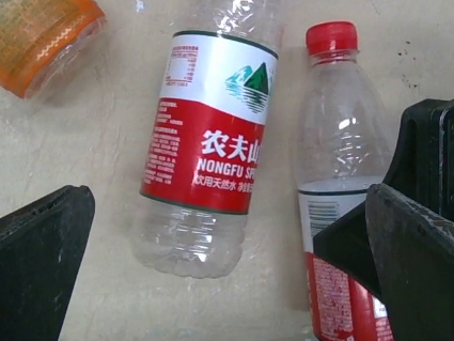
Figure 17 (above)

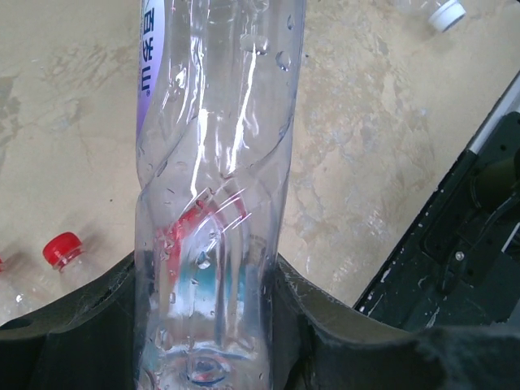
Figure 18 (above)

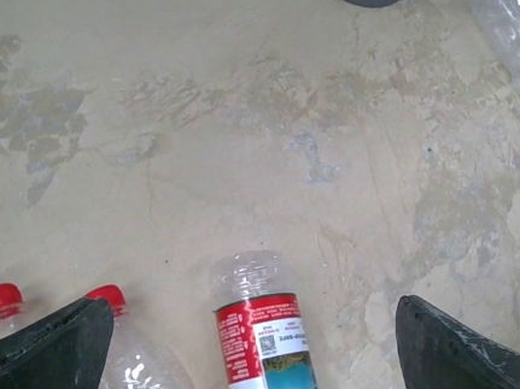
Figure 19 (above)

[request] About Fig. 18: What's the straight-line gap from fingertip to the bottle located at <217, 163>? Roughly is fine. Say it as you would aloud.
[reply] Five centimetres.
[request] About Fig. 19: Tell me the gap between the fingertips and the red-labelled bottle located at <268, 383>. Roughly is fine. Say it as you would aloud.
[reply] Twenty-two centimetres.
